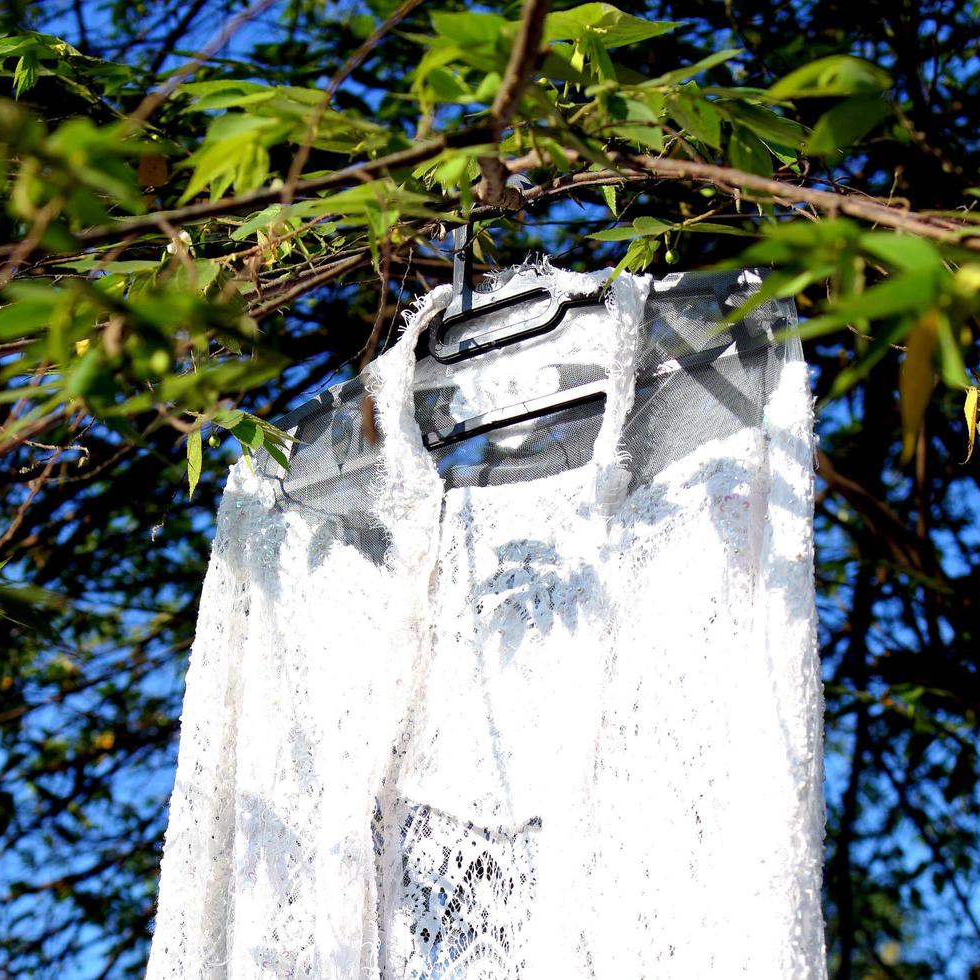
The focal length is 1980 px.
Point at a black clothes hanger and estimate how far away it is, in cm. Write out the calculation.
Position in the image: (475, 314)
Endpoints: (425, 326), (604, 302)
Span in the image = √((604 - 425)² + (326 - 302)²) = 181 px
Actual span ≈ 16.3 cm
Distance = focal length · actual span / span in the image = 1980 · 16.3 / 181 = 178.3 cm
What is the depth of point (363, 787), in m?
1.652
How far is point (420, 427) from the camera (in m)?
1.814
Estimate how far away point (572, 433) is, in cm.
172.3
